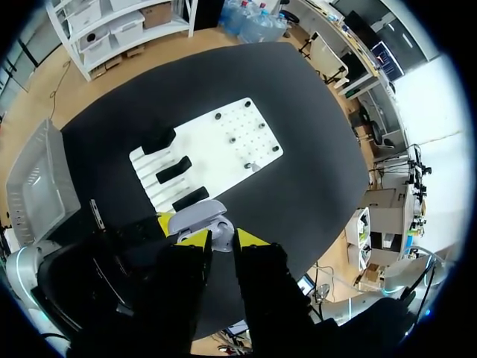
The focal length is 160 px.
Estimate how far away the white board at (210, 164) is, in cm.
32.2
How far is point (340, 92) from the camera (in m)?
1.39
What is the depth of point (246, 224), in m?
0.31
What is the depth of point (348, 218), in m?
0.40
